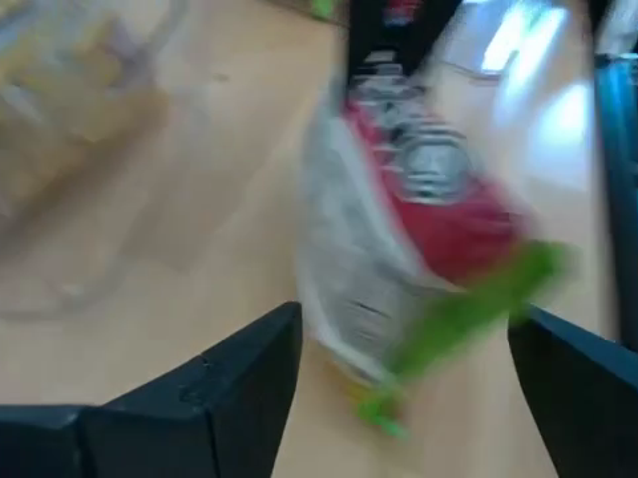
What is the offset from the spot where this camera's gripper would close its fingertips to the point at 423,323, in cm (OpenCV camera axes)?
(0.3, -0.1, -1.0)

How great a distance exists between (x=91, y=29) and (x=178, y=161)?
0.064m

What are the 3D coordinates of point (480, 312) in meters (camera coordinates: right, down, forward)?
(0.033, 0.015, 0.086)

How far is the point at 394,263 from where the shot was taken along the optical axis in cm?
9.5

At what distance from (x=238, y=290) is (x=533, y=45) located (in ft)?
1.073

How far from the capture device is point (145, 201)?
206 millimetres

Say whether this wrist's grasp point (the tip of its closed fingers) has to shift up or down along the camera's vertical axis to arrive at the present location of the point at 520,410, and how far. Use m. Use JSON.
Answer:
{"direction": "down", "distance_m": 0.051}

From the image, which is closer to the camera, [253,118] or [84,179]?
[84,179]

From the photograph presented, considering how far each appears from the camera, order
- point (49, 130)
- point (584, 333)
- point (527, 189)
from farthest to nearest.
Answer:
1. point (527, 189)
2. point (49, 130)
3. point (584, 333)

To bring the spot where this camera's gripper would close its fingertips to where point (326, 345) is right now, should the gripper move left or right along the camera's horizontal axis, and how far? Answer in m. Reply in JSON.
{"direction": "left", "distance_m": 0.019}

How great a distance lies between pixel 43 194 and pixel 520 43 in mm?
353

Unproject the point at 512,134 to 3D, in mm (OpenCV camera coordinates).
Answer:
(128, -69, 273)

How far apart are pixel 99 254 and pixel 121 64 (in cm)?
8.7

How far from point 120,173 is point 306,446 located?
151 millimetres

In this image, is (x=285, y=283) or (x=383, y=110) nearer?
(x=383, y=110)

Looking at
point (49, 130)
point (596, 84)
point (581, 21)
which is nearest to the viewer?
point (49, 130)

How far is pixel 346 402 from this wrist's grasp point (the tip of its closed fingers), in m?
0.071

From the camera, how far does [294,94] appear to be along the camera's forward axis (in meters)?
0.265

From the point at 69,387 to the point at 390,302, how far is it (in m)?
0.122

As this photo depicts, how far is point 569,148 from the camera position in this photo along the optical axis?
0.900ft

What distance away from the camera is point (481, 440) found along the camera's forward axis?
0.160m

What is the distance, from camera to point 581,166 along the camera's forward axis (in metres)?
0.265

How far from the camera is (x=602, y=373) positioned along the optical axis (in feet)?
0.214

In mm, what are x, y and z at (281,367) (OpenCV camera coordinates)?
(-7, 26, 89)

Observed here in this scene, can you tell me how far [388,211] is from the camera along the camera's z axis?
9.6 centimetres

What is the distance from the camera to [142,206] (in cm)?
20.5

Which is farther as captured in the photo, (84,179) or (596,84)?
(596,84)
